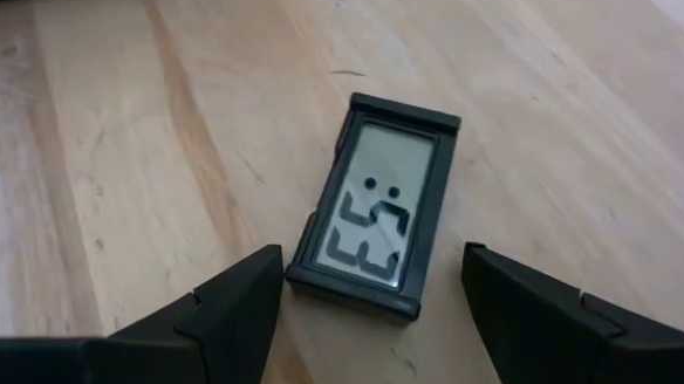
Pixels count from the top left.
Query: How far off is the grey display at 377,223 from whoever took this picture (centimeters)? Number only.
Result: 10.2
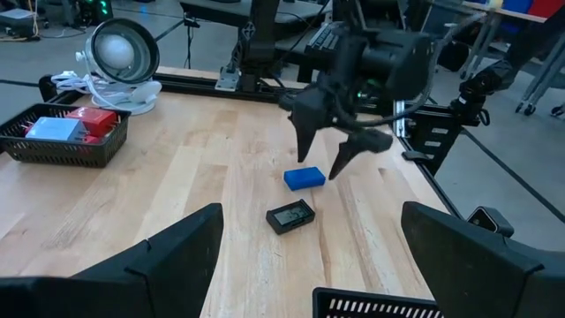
Query: How far off is the dark flat rectangle at 290,216 from whoever took this picture (centimeters)? Number only.
Result: 39.7
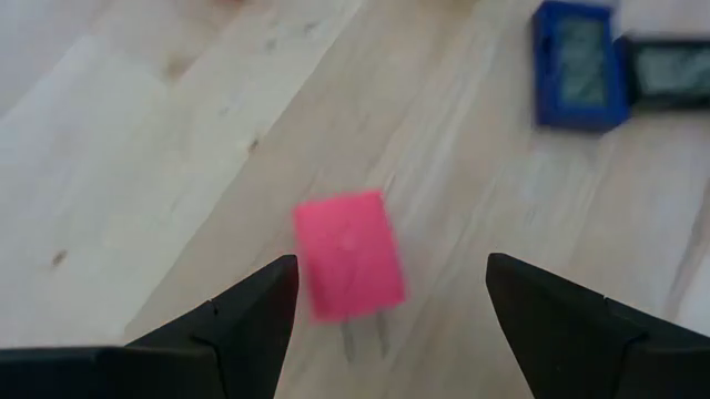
Query: How far off is the spot at pixel 265,287 from whoever took this picture (centimeters)? Number only.
Result: 8.1
